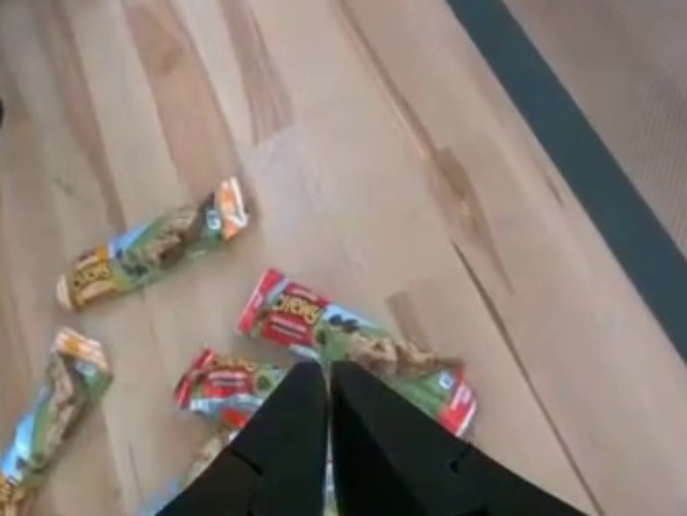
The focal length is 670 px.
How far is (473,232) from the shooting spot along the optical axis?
1.160ft

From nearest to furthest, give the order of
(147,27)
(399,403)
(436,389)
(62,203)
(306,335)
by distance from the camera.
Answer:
(399,403) < (436,389) < (306,335) < (62,203) < (147,27)

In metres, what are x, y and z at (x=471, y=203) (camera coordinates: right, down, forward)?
(0.065, -0.028, 0.360)

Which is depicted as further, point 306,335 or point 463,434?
point 306,335

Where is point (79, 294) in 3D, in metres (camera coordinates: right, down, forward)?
(-0.163, 0.022, 0.399)

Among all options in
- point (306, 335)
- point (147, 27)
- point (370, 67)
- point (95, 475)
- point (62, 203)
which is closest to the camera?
point (306, 335)

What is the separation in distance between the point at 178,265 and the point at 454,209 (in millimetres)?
163

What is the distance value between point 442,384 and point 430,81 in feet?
0.589

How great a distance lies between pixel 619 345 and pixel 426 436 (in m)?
0.262

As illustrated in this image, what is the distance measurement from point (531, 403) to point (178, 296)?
8.00 inches

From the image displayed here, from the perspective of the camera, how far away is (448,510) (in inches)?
2.47

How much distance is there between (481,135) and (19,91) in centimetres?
35.3

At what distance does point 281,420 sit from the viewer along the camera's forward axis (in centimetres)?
8.2

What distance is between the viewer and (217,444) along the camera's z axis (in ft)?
1.081

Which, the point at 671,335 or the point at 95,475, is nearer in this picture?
the point at 671,335

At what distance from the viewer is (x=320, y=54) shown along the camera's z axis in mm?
424

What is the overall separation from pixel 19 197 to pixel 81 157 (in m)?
0.055

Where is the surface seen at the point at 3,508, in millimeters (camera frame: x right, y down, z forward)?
(-189, 139, 349)

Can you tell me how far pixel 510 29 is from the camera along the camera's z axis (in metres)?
0.390

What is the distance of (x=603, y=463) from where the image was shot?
0.299 metres

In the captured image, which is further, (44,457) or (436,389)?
(44,457)

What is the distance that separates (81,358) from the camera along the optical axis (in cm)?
37.9

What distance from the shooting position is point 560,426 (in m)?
0.309
